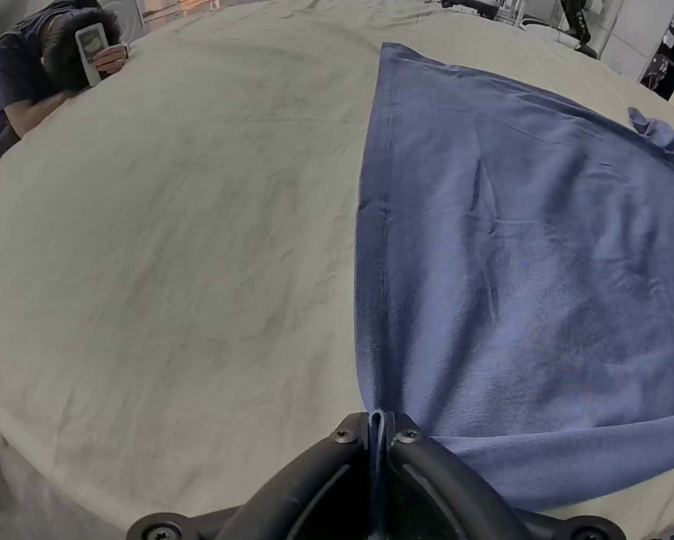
How far is the spot at <357, 418> from where the picture was taken?
Options: 0.099 m | 0.280 m | 0.059 m | 0.167 m
Answer:
0.099 m
what is distance of the spot at <470, 328> to the camera
Options: 0.087 m | 0.346 m | 0.219 m | 0.138 m
Answer:
0.138 m
distance the spot at <605, 118> and the spot at <470, 328>
Options: 0.422 m | 0.269 m
Answer:
0.422 m
